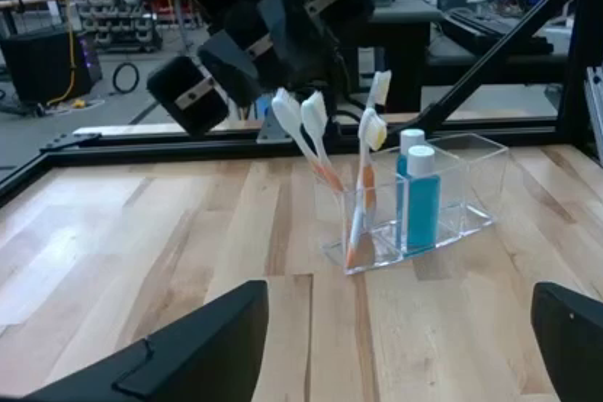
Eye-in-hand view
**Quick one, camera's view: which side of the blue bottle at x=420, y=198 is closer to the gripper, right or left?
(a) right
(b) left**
(b)

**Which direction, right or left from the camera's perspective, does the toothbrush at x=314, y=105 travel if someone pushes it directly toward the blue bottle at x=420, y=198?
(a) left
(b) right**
(b)

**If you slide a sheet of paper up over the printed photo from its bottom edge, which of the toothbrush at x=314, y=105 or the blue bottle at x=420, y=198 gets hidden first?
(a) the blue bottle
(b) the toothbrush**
(a)

